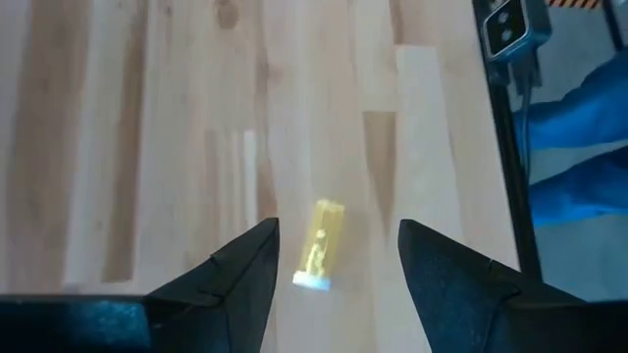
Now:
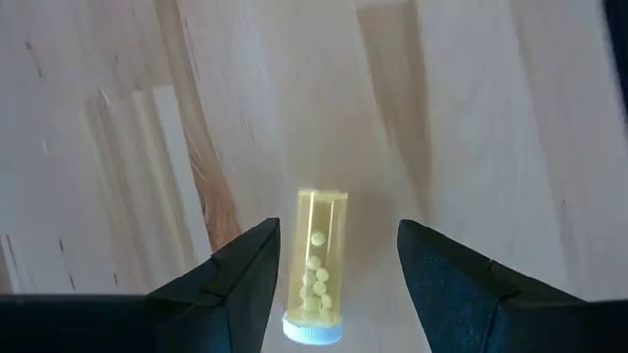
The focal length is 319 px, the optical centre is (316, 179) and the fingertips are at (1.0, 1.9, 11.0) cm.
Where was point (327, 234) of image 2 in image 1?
[327, 231]
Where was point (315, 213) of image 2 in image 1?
[322, 217]
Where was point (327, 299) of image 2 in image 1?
[322, 269]
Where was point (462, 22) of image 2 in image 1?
[421, 126]
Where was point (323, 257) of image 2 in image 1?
[323, 245]
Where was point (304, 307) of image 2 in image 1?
[307, 272]
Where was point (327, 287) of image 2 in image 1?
[322, 263]
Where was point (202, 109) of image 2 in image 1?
[268, 150]
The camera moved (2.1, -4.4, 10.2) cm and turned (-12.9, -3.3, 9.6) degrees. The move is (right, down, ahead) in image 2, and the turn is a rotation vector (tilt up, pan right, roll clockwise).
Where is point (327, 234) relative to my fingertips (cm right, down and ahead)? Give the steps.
Same point in image 1: (327, 231)
Lens distortion: small
Corrected for the turn = (327, 231) rotated by (12.9, 3.3, -9.6) degrees = (348, 155)
Parallax in y = 155 - 234 = -79 px
Pixels from centre = 155 - 179 = -24 px
Depth = (focal length * move down - pixels from centre * move ahead) / parallax = (319 * (-4.4) - (-24) * 10.2) / (-79) = (-1403.6 - (-244.8)) / (-79) = -1158.8 / (-79) = 14.7 cm
Right of the camera = (x - centre x) * depth / focal length = (327 - 316) * 14.7 / 319 = 0.5 cm
Down from the camera = (y - centre y) * depth / focal length = (234 - 179) * 14.7 / 319 = 2.5 cm
From the fingertips = (right, down, depth) - fingertips = (0.5, 2.5, 14.7) - (1.0, 1.9, 11.0) = (-0.5, 0.6, 3.7) cm
Between the fingers? no
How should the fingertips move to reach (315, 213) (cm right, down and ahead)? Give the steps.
Same point in image 1: (322, 217)
Lens distortion: small
Corrected for the turn = (322, 217) rotated by (12.9, 3.3, -9.6) degrees = (341, 142)
Parallax in y = 142 - 213 = -71 px
Pixels from centre = 142 - 179 = -37 px
Depth = (focal length * move down - pixels from centre * move ahead) / parallax = (319 * (-4.4) - (-37) * 10.2) / (-71) = (-1403.6 - (-377.4)) / (-71) = -1026.2 / (-71) = 14.5 cm
Right of the camera = (x - centre x) * depth / focal length = (315 - 316) * 14.5 / 319 = 0.0 cm
Down from the camera = (y - centre y) * depth / focal length = (213 - 179) * 14.5 / 319 = 1.5 cm
From the fingertips = (right, down, depth) - fingertips = (0.0, 1.5, 14.5) - (1.0, 1.9, 11.0) = (-1.0, -0.4, 3.5) cm
Between the fingers? no
